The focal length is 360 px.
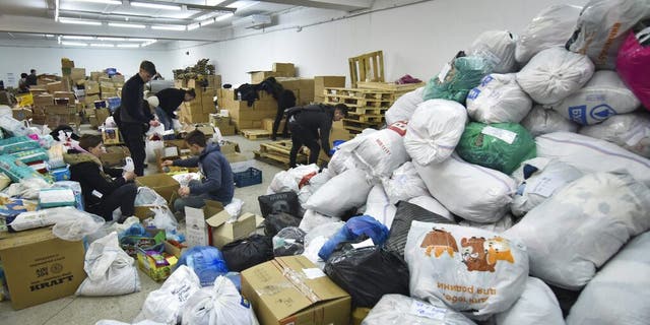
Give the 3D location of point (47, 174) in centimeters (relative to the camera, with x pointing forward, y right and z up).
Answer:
(302, -231, -10)

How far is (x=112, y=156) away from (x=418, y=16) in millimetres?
5098

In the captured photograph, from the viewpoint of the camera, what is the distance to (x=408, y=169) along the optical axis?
7.91 feet

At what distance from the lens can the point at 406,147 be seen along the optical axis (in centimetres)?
219

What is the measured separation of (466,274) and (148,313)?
4.84 feet

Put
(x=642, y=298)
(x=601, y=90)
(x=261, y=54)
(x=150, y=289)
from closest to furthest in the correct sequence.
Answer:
(x=642, y=298) < (x=601, y=90) < (x=150, y=289) < (x=261, y=54)

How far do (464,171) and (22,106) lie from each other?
8364 millimetres

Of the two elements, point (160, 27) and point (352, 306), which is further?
point (160, 27)

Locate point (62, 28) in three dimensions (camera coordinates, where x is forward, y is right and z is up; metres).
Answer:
(10.12, -7.34, 3.73)

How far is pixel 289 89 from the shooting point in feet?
25.9

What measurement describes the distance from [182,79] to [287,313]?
10.3 metres

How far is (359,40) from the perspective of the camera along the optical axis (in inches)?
281

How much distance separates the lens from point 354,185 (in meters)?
2.69

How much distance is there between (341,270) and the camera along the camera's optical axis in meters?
1.57

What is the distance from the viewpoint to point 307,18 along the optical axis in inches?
340

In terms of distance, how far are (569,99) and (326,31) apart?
6637mm

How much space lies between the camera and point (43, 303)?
2.19 meters

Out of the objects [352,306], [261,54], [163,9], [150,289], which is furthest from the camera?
[261,54]

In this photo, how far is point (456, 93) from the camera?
235 cm

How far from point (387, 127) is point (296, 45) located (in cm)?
697

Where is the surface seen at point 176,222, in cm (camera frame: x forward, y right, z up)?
(311, -128, -52)

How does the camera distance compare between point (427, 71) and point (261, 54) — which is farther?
point (261, 54)

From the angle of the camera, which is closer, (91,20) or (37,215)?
(37,215)
